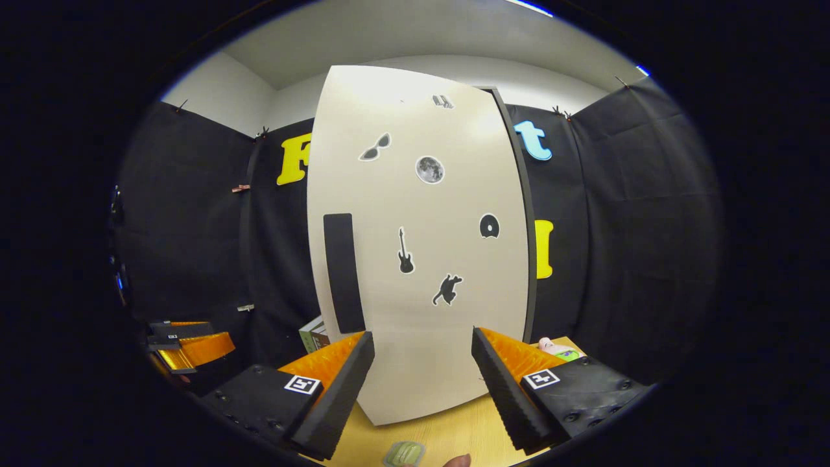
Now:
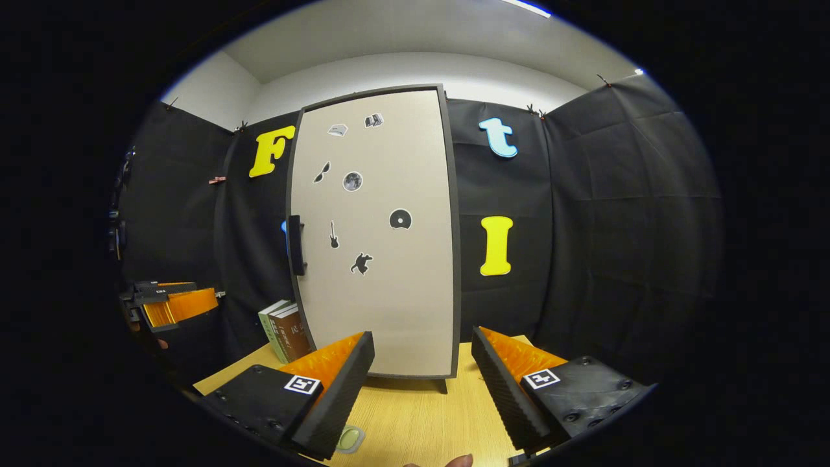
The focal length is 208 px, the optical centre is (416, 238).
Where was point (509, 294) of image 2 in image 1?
[552, 296]
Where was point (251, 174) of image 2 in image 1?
[279, 181]
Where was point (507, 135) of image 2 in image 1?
[540, 138]
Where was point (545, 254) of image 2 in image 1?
[582, 256]
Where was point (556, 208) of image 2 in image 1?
[590, 209]
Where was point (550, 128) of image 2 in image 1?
[578, 130]
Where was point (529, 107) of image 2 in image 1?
[555, 109]
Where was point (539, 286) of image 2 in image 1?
[577, 288]
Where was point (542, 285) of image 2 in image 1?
[580, 288]
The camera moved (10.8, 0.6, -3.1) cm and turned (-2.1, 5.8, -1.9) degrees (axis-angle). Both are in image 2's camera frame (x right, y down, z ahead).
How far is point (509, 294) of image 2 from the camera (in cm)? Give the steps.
Match in image 1: (552, 296)
Lens distortion: too large to triangulate
Depth ≈ 106.9 cm
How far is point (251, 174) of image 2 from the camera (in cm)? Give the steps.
Match in image 1: (279, 181)
Lens distortion: too large to triangulate
Depth ≈ 71.8 cm
